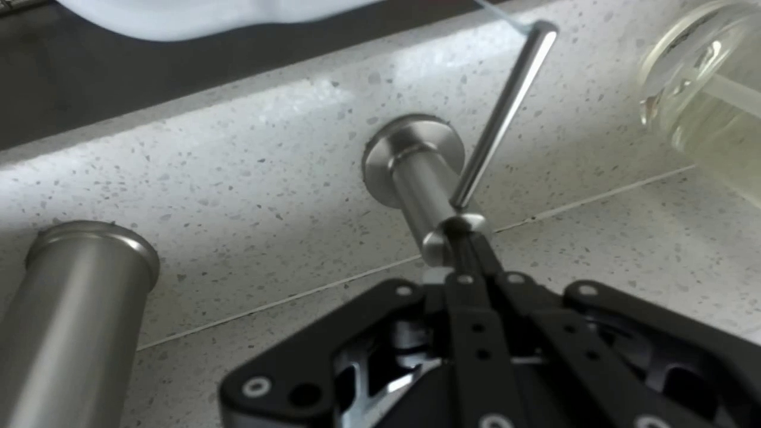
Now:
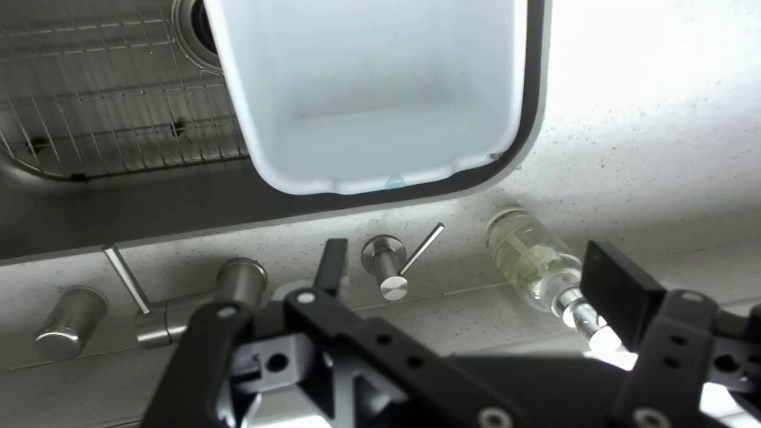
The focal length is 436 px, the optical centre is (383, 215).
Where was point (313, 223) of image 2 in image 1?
[225, 109]
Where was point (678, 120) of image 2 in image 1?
out of view
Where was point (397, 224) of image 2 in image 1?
[441, 85]
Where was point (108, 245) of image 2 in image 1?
out of view
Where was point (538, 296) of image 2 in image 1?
out of view
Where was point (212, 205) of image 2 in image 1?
[6, 97]
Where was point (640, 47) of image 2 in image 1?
out of view
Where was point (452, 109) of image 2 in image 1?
out of view
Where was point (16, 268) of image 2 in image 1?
out of view
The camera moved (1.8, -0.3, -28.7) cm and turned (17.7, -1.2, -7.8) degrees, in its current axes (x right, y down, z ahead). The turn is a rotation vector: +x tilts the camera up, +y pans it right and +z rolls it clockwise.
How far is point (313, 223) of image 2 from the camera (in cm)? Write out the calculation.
Same point in image 1: (225, 109)
Lens distortion: small
Without the rotation = (225, 109) rotated by (-17.7, 1.2, 7.8) degrees = (246, 227)
Shift in x = 246 - 313 = -67 px
Pixels from centre = 246 - 383 = -137 px
Depth = (focal length * move right - pixels from centre * move ahead) / shift = (436 * 1.8 - (-137) * (-28.7)) / (-67) = (784.8 - 3931.9) / (-67) = -3147.1 / (-67) = 47.0 cm
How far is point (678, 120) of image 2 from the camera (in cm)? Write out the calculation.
Same point in image 1: out of view, so can't triangulate
Estimated depth: about 49.5 cm
